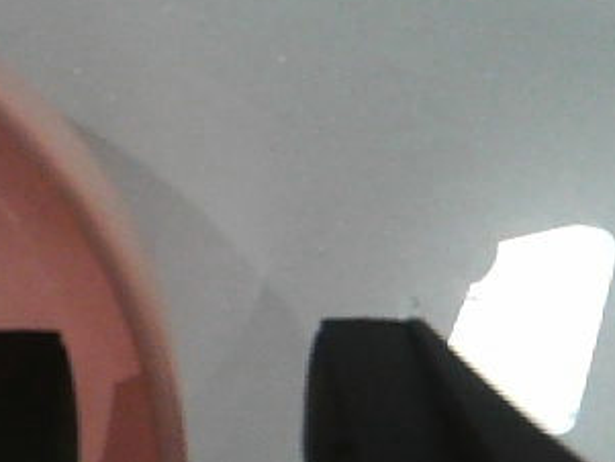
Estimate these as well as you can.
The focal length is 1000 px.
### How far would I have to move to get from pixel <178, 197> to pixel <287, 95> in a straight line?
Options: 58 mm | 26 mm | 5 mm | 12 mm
26 mm

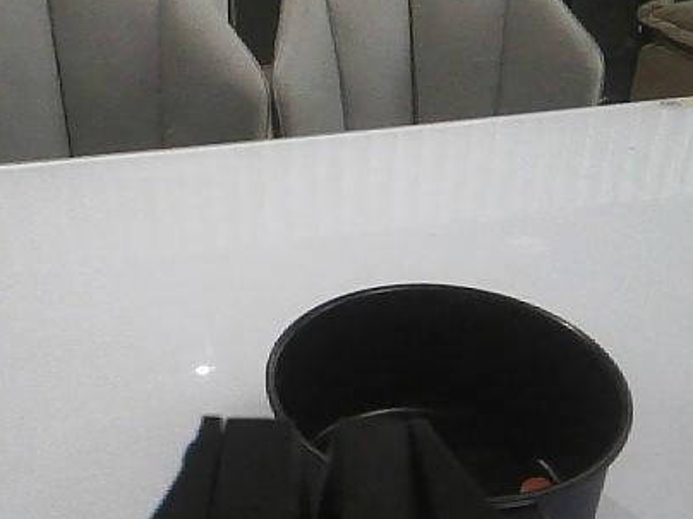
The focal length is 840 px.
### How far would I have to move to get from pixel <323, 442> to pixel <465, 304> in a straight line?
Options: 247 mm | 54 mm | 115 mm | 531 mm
115 mm

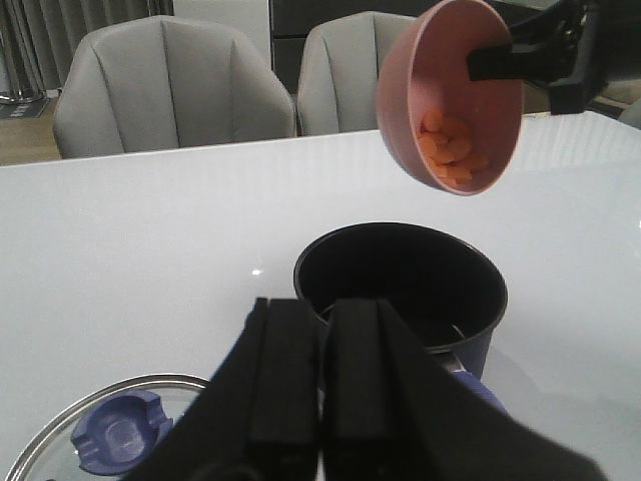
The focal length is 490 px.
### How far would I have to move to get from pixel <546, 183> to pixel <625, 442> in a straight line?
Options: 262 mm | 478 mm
478 mm

